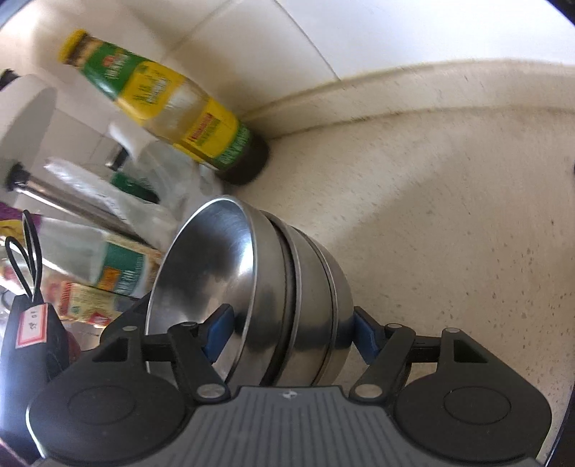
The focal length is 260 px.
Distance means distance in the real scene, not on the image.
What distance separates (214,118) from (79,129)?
1.210 feet

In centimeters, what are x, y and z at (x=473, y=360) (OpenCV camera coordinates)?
(6.0, 3.6, 6.7)

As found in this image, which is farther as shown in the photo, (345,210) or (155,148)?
(155,148)

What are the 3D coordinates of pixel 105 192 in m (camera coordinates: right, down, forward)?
(-0.193, -0.060, 0.233)

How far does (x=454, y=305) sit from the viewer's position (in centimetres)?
14.6

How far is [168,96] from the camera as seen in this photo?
198 millimetres

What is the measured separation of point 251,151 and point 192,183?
0.240 ft

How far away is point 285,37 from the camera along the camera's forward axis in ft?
0.59

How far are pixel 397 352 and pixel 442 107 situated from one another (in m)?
0.22

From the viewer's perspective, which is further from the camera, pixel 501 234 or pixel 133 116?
pixel 133 116

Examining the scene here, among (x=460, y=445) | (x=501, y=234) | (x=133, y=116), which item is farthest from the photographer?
(x=133, y=116)

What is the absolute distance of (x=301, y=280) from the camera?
0.10 m

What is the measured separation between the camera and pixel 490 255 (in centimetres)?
14.0

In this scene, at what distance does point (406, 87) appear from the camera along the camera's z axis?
18.4 centimetres

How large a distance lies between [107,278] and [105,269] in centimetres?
1.0

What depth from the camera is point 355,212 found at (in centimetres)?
21.4

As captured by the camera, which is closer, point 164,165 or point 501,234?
point 501,234

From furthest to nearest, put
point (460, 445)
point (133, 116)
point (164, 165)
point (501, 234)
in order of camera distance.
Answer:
point (164, 165), point (133, 116), point (501, 234), point (460, 445)

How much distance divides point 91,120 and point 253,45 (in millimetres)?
378

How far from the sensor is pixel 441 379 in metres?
0.06

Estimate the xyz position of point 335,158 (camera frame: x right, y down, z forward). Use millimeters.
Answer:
(45, -87, 246)

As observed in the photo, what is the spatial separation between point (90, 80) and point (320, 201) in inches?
9.90

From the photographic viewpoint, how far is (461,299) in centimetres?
14.4
